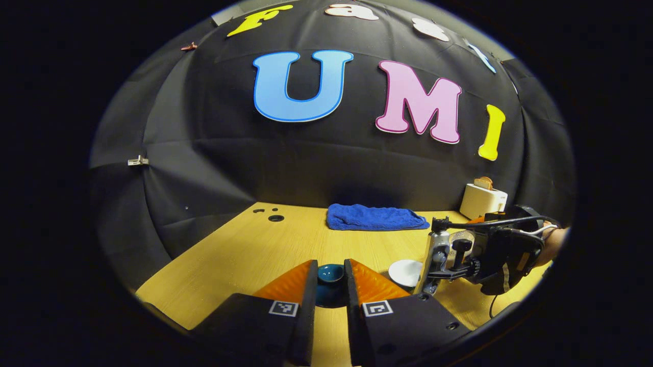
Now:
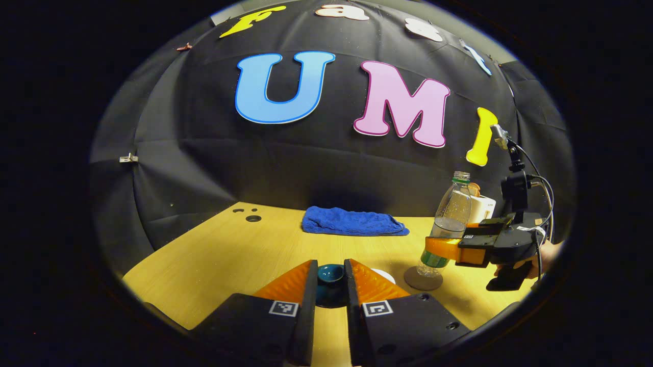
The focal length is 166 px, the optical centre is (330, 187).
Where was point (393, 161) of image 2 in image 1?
[412, 157]
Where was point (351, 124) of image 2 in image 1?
[373, 122]
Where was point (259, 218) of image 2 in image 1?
[281, 217]
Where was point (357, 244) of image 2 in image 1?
[384, 239]
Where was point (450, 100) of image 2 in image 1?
[462, 98]
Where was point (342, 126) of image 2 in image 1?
[364, 124]
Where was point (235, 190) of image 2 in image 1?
[254, 190]
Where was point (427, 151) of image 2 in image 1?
[443, 147]
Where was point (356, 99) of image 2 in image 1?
[377, 97]
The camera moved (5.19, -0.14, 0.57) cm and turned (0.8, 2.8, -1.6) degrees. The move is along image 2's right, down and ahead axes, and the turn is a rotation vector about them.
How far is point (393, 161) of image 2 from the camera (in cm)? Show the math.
In image 1: (412, 157)
Lens distortion: too large to triangulate
Depth ≈ 54.1 cm
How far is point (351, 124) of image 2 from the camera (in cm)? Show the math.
In image 1: (373, 122)
Lens distortion: too large to triangulate
Depth ≈ 48.7 cm
